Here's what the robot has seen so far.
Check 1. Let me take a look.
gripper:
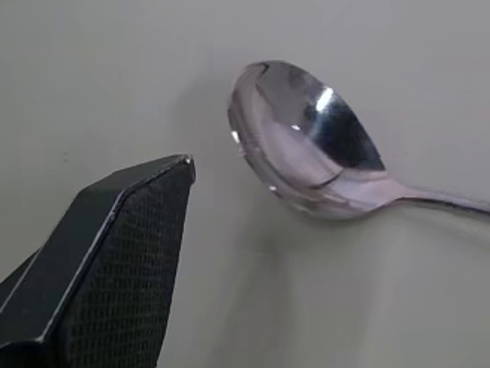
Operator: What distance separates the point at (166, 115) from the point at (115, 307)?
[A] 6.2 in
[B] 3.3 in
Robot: B
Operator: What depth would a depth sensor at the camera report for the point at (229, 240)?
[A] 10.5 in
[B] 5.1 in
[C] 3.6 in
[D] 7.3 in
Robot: B
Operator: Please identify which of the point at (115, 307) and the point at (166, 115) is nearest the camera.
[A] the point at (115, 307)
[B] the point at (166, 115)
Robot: A
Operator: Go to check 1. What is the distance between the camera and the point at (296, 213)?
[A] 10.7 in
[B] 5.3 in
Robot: B
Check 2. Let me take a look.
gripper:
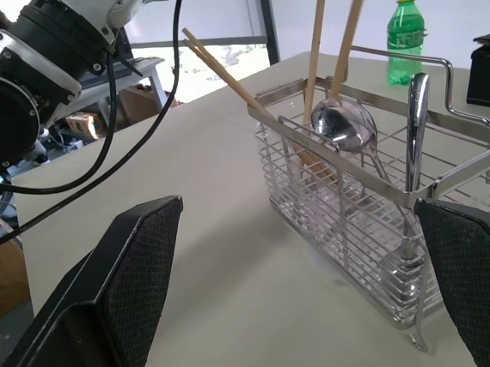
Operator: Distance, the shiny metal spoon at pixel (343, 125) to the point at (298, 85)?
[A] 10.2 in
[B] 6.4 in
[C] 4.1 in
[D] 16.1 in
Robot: C
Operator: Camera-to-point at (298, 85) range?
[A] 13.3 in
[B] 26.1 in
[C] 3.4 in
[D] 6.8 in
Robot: A
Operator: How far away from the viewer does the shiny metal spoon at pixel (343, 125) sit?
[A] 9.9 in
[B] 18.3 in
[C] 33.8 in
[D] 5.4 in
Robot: A
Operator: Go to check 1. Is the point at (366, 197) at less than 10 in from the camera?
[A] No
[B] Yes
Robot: B
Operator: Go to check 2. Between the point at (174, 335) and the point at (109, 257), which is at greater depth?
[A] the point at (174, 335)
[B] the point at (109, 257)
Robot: A
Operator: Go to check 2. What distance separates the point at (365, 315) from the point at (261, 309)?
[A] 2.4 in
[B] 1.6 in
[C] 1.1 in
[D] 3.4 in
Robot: D
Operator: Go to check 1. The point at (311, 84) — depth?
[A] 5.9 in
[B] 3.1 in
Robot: A
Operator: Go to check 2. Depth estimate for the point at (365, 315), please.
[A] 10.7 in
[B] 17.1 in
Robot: A
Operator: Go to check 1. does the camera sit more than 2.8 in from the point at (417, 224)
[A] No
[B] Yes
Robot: B
